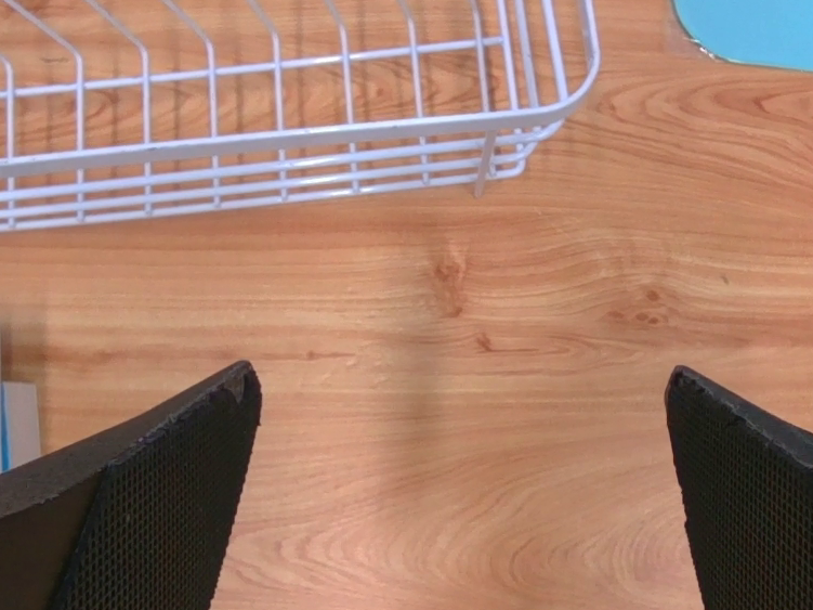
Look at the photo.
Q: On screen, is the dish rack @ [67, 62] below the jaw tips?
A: no
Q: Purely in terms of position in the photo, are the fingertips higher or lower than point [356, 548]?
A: higher
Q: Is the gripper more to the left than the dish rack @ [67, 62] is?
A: no
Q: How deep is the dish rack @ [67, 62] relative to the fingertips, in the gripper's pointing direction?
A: approx. 0.222 m
